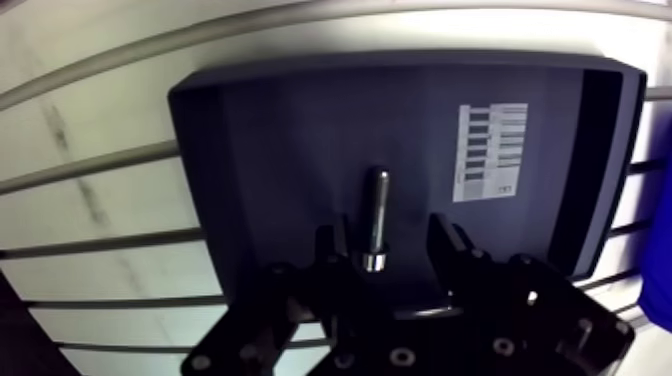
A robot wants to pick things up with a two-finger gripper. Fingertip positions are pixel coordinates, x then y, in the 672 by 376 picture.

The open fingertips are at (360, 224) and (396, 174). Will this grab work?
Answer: No

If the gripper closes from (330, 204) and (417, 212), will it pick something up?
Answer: Yes

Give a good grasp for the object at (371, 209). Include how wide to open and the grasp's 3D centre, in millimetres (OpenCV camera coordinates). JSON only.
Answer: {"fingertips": [[344, 198], [409, 202]], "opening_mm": 31, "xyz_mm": [26, 4, 179]}

